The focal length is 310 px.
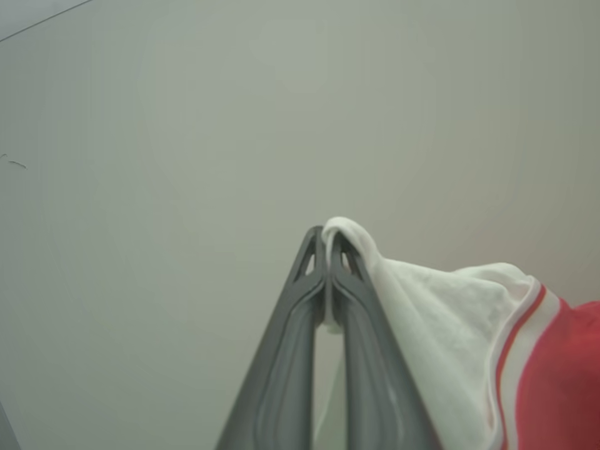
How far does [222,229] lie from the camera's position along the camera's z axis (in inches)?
12.32

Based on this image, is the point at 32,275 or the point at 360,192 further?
the point at 32,275

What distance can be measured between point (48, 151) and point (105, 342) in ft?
0.720

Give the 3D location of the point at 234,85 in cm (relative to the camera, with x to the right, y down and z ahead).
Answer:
(-6.5, -14.0, 30.3)

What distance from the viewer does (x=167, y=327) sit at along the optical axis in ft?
1.086

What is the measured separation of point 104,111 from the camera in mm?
325

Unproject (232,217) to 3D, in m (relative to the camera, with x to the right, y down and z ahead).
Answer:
(-0.067, -0.008, 0.311)

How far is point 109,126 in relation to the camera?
32.5cm

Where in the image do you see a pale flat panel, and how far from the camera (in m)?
[165,155], 0.317 m

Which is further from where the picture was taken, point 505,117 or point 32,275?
point 32,275

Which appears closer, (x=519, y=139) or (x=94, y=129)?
(x=519, y=139)

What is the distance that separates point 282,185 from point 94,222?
211mm

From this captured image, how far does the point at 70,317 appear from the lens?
0.350 meters

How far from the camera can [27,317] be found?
364mm

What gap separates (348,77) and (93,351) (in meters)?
0.398

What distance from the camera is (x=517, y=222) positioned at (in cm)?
27.4

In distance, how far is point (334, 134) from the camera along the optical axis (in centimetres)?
28.9

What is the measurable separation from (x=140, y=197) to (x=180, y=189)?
0.150 ft
